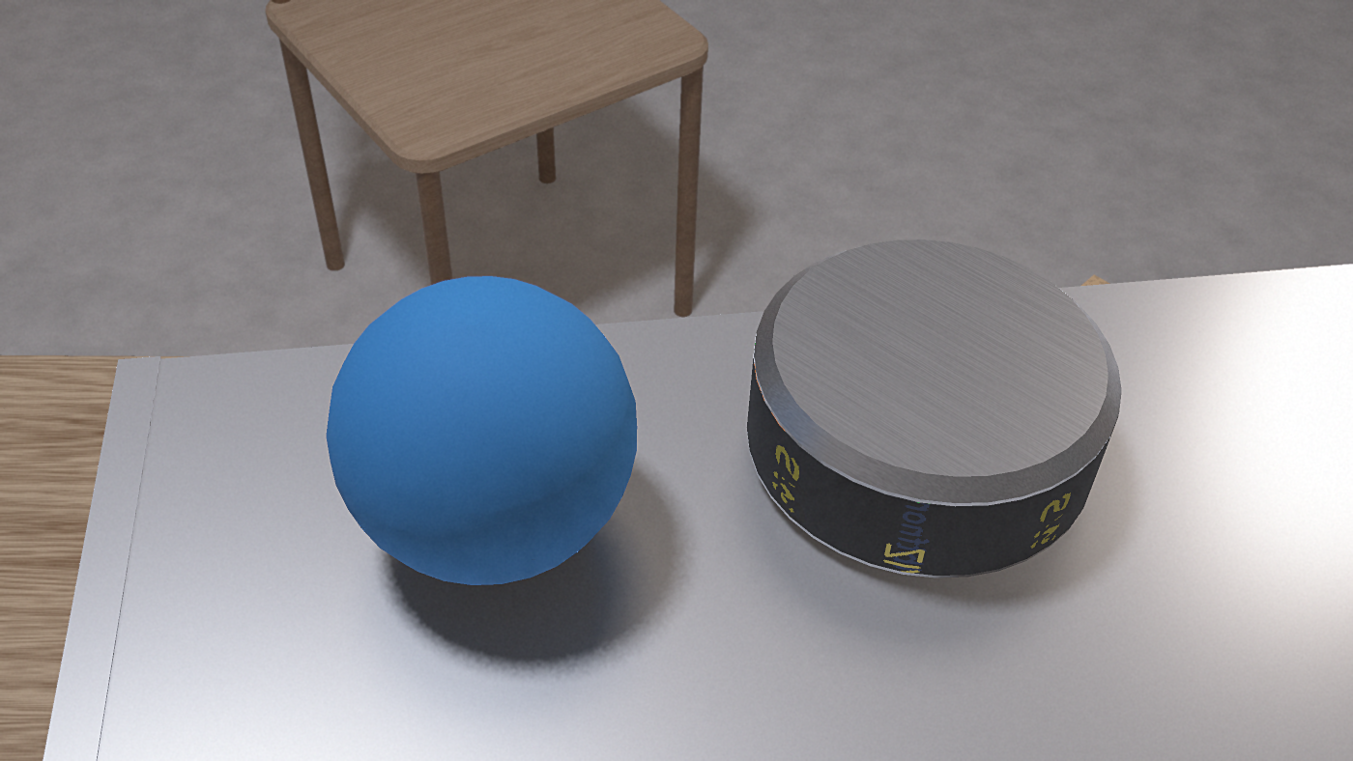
- farther from camera: the spot at pixel (x=544, y=228) or the ball located at (x=481, y=431)?
1. the spot at pixel (x=544, y=228)
2. the ball located at (x=481, y=431)
- 1
- the can located at (x=930, y=407) vs the spot at pixel (x=1321, y=95), which is further away
1. the can located at (x=930, y=407)
2. the spot at pixel (x=1321, y=95)
- 2
- Give me the range from the camera to the spot at pixel (x=402, y=530).
1. 510mm
2. 281mm
3. 155mm
4. 86mm
- 2
- Find the difference in distance from the camera, the spot at pixel (x=735, y=2) versus the spot at pixel (x=103, y=402).
1. 16350mm
2. 7500mm
3. 1578mm
4. 3440mm
- 3
- Let me know the depth of the spot at pixel (x=429, y=760).
1. 287mm
2. 36mm
3. 144mm
4. 72mm
- 1
- For this image, is the spot at pixel (x=357, y=542) less than 100mm away from the camera?
1. No
2. Yes
- 1
